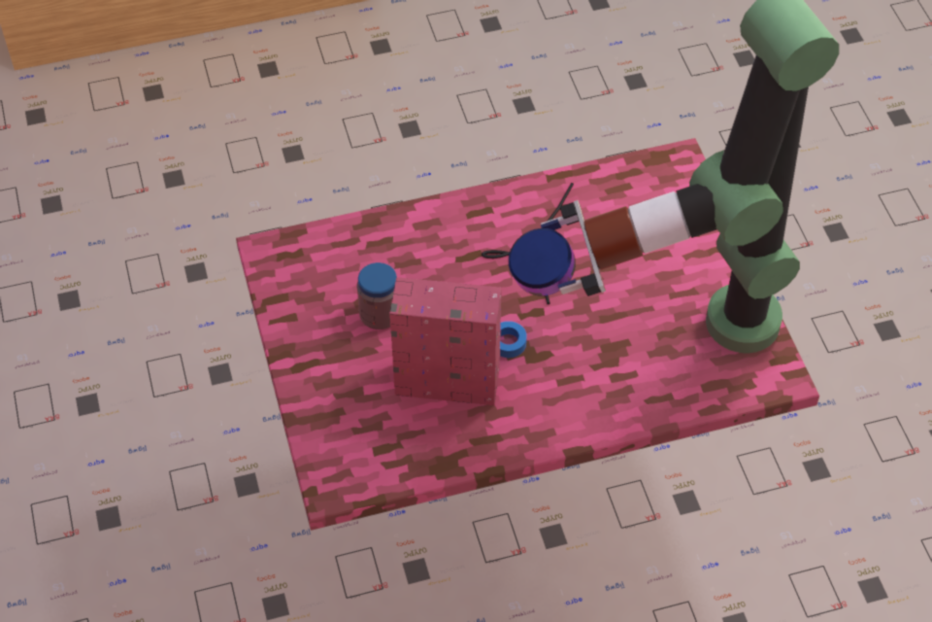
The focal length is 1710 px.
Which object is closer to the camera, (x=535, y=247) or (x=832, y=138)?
(x=535, y=247)

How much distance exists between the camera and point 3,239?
369.5 cm

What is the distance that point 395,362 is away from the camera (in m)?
2.459

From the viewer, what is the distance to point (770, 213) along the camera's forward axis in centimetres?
217.9

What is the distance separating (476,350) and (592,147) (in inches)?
60.09

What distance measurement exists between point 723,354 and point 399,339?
0.508 meters

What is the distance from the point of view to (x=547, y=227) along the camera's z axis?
2.254 metres

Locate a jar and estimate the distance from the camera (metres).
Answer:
(376, 294), 2.525 metres

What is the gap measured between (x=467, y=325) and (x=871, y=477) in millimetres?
1297

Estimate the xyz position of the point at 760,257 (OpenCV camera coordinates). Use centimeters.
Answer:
(41.6, -7.6, 241.5)

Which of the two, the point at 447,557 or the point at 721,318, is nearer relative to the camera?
the point at 721,318

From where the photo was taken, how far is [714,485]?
10.936ft

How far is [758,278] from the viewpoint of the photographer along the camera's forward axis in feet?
7.943

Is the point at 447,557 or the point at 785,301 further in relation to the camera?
the point at 785,301

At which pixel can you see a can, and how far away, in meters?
[542, 261], 2.224 meters

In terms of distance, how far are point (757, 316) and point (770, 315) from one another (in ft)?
0.140

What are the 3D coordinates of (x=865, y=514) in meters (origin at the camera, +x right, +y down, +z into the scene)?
(0.769, 0.392, 3.295)

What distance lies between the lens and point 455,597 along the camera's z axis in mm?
3193

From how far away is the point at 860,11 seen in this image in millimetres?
4102
